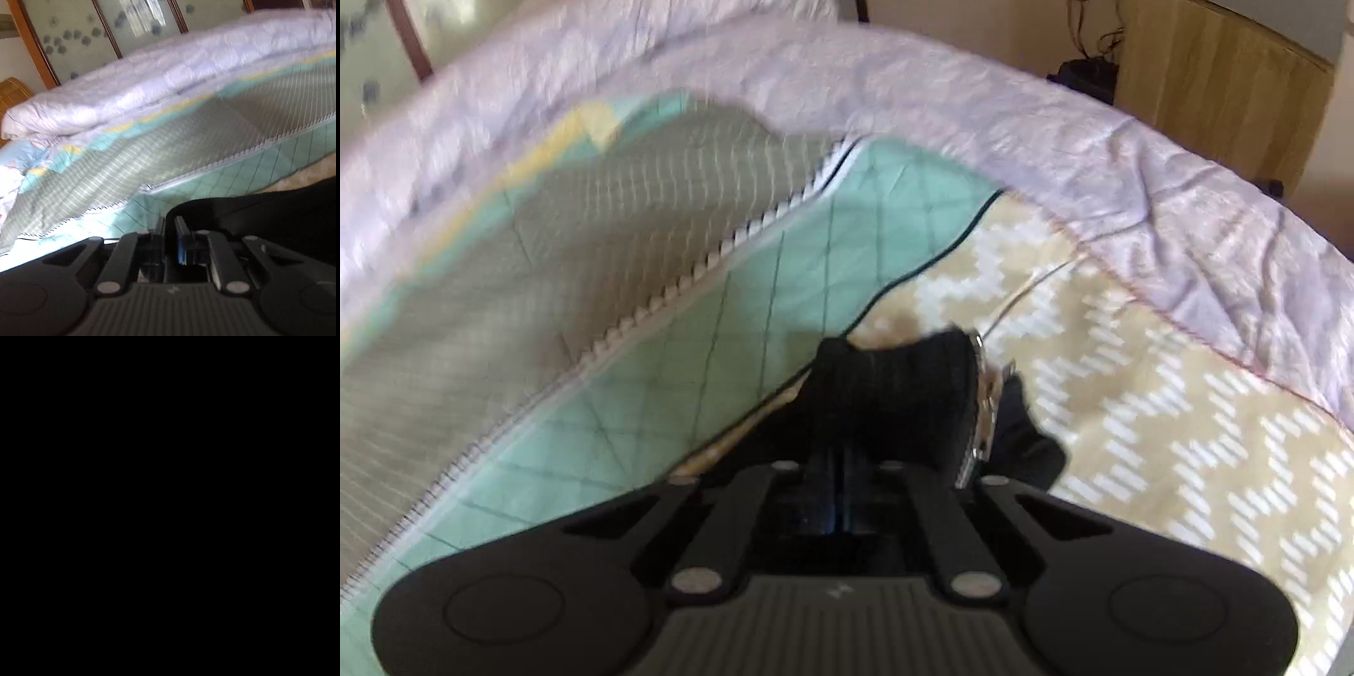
closer to camera: the point at (175, 41) or the puffy white blanket near (168, 66)?
the puffy white blanket near (168, 66)
Looking at this photo, is the point at (265, 139) or the point at (82, 85) farther from where the picture was taken?
the point at (82, 85)
Looking at this photo, what's the depth of the point at (306, 23)? In cm, please. Round it.
64 centimetres
Estimate how far from the lens the point at (103, 90) is. In cm, please. Round it.
88 centimetres
the point at (104, 40) further from lens than the point at (189, 108)
Reply YES or NO.
YES
Please give distance of the puffy white blanket near (168, 66) from the point at (265, 139). In cm, please. Round it.
57 centimetres
How far are the point at (104, 40) and the point at (82, 85) from each other? In cm, please. Round it.
95 centimetres
